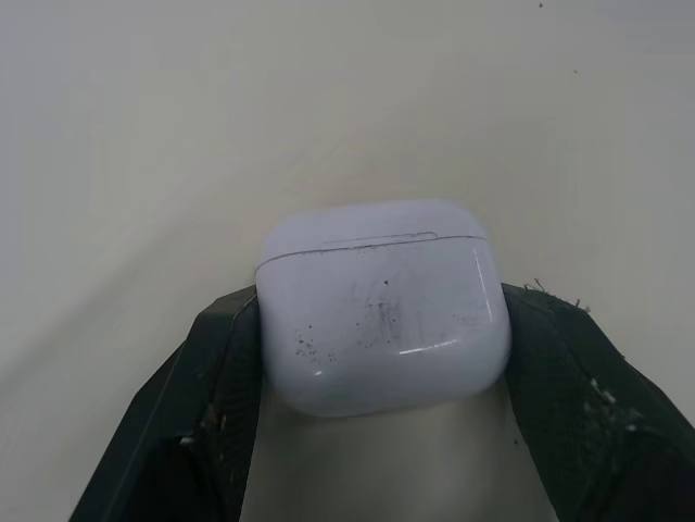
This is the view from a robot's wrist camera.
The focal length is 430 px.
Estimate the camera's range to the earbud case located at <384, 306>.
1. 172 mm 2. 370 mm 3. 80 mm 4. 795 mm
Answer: 3. 80 mm
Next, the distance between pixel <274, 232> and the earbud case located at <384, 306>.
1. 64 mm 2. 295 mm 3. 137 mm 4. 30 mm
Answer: 4. 30 mm
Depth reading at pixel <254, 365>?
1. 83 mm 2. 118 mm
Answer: 1. 83 mm
